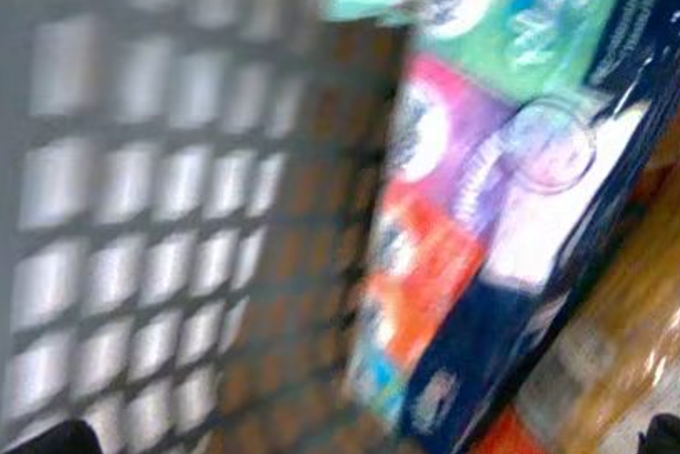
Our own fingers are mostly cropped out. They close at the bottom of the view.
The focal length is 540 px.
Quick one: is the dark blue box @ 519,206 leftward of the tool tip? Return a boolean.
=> false
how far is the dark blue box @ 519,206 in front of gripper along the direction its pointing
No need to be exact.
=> approximately 4 inches
